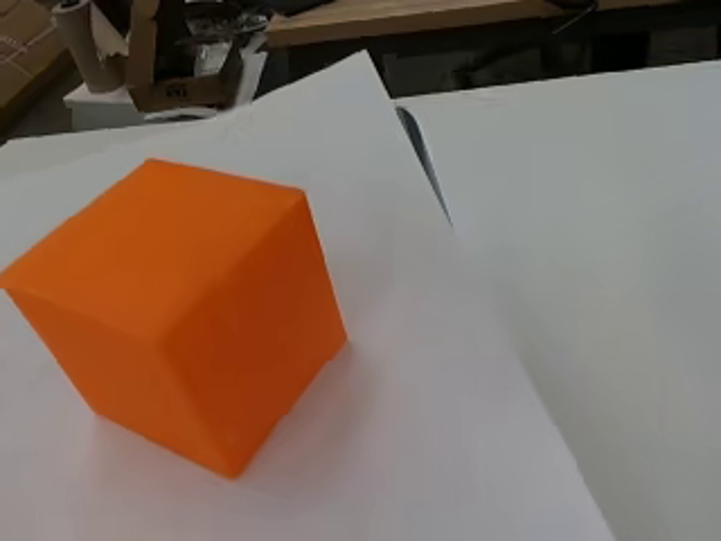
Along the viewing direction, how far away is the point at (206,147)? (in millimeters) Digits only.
263
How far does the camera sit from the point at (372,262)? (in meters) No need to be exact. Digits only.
0.20
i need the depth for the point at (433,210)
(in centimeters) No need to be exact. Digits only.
21
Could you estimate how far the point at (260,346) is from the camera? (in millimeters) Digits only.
151
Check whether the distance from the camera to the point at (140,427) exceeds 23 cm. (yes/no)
no
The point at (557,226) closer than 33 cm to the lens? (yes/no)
no
